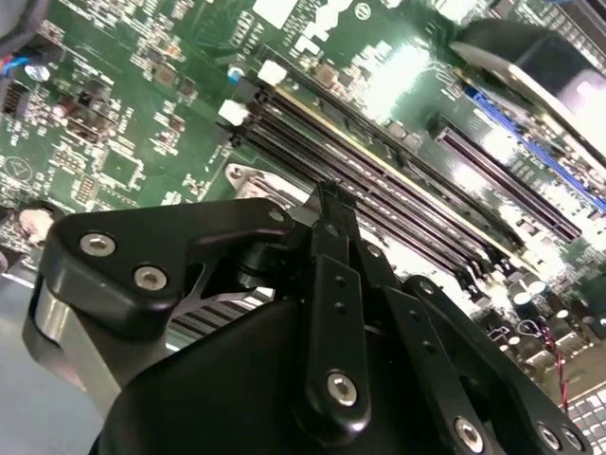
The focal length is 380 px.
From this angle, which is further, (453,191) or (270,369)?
(453,191)

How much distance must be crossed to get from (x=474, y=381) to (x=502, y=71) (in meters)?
0.08

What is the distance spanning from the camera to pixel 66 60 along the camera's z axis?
5.78 inches

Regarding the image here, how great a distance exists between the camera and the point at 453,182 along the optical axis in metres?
0.17

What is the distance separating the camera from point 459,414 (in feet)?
0.23

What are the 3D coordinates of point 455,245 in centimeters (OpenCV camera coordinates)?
(7.6, 1.1, 18.5)

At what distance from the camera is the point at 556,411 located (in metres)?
0.09

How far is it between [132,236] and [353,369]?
0.05 meters

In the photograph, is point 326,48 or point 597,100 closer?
point 597,100

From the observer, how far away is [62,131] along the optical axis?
6.40 inches

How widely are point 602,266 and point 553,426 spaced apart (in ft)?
0.51

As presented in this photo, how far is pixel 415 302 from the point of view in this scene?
9.9cm

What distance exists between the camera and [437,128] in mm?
151

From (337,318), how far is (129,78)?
5.13 inches

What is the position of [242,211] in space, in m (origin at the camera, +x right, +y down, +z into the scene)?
(-0.017, -0.004, 0.108)

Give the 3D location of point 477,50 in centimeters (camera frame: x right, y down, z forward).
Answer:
(4.7, -4.7, 10.0)

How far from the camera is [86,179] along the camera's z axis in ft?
0.57

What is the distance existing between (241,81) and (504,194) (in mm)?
121

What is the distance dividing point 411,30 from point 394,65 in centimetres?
1.3

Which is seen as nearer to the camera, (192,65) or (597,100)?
(597,100)

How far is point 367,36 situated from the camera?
139 mm
